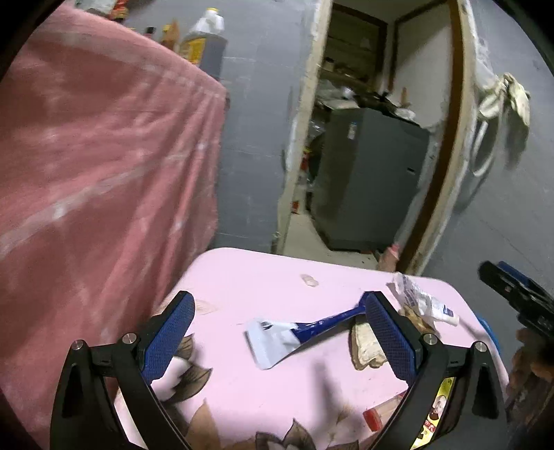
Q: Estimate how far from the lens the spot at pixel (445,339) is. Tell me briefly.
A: Roughly 18.4 cm from the viewpoint.
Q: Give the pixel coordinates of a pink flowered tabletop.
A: (262,277)
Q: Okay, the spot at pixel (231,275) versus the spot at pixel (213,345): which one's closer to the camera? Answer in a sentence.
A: The spot at pixel (213,345) is closer.
